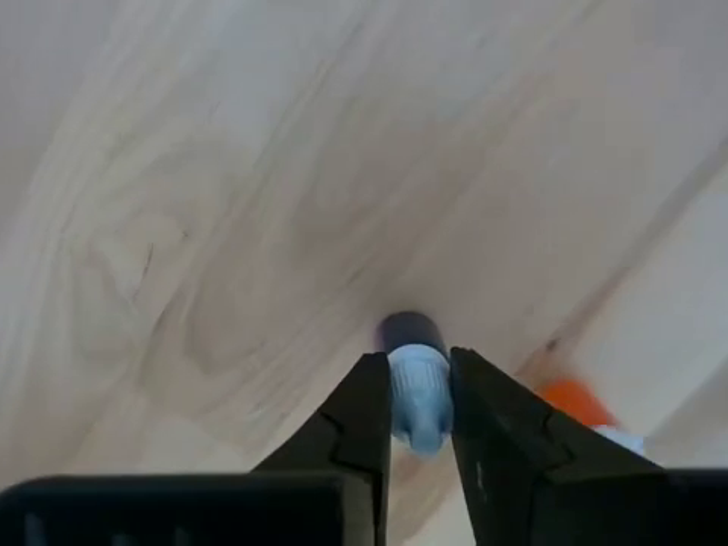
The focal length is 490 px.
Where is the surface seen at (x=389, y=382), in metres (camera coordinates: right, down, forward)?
(0.004, 0.020, 0.087)

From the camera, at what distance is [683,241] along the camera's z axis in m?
0.133

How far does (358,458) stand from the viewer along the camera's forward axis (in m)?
0.061

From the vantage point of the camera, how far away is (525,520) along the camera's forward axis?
0.063 metres

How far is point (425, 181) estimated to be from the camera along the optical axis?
0.129m

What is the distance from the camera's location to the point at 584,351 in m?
0.143

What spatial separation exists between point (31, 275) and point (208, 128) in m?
0.070

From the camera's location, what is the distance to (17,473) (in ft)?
0.536

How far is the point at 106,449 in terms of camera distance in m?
0.160

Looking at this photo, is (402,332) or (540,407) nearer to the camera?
(540,407)

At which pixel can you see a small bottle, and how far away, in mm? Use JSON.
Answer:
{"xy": [417, 398], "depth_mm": 95}

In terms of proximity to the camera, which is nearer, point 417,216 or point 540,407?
point 540,407

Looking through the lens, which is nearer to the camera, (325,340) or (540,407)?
(540,407)

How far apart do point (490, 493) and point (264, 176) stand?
0.306 ft

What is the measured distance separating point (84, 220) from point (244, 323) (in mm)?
53

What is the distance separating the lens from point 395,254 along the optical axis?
0.443 ft

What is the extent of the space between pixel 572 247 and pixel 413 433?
0.072 meters

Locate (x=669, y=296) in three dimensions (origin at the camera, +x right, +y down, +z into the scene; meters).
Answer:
(0.087, 0.007, 0.138)
